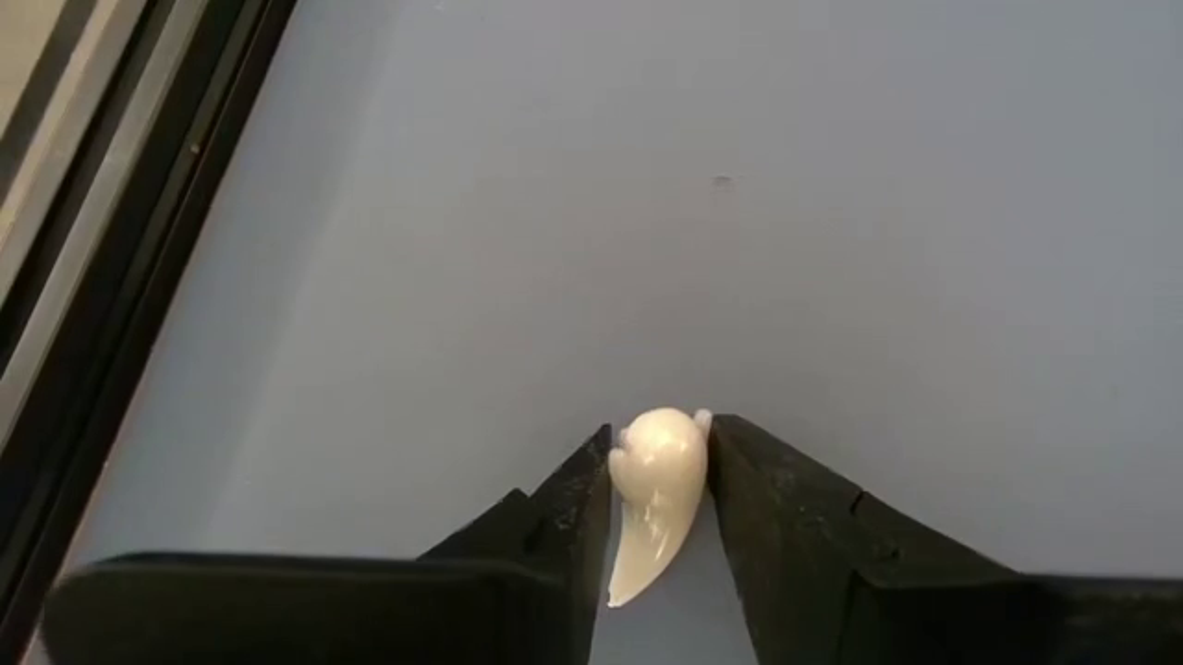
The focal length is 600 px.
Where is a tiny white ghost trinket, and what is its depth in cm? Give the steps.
Position in the image: (658, 455)
Endpoints: (648, 585), (662, 408)
Size in pixels = √((662 − 648)² + (585 − 408)²) = 178 px
Physical size ≈ 2.8 cm
Distance from the camera = focal length × physical size / size in pixels = 600 × 2.8 / 178 = 9.4 cm
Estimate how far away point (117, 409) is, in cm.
11.5
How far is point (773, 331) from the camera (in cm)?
10.3
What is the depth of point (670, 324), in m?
0.10
